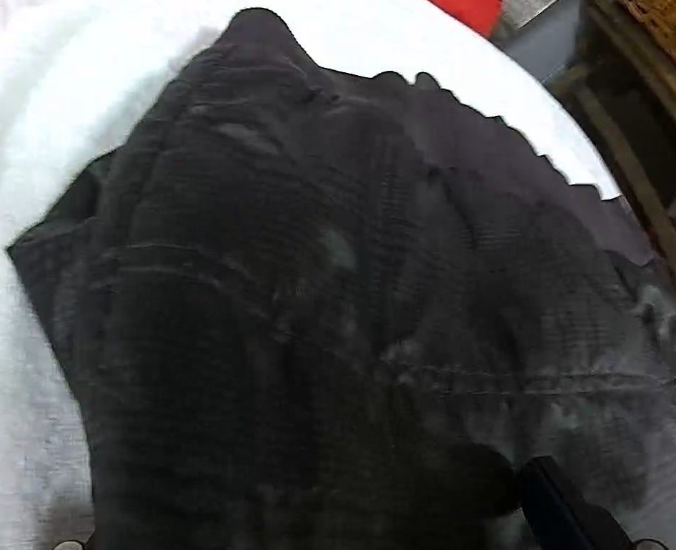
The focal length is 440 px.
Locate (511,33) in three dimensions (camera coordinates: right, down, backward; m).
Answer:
(0.414, -0.618, -0.911)

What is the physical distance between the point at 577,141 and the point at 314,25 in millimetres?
516

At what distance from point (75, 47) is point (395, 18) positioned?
1.106 feet

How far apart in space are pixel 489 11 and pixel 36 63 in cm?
78.2

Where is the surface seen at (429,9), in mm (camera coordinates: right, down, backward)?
(110, -346, -482)

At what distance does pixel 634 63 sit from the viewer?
706 millimetres

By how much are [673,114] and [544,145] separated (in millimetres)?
499

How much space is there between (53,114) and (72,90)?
0.058 feet

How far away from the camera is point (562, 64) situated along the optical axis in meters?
1.024

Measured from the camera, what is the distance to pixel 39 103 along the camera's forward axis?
13.5 centimetres

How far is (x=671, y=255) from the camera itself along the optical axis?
76.9 centimetres

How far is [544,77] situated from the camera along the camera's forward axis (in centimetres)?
107.5

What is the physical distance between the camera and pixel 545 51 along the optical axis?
991 mm

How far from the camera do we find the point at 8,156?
11.8cm

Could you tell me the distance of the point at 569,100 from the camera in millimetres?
1053

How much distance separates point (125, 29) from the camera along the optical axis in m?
0.180

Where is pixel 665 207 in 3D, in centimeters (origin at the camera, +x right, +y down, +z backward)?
(78.0, -19.7, -83.4)
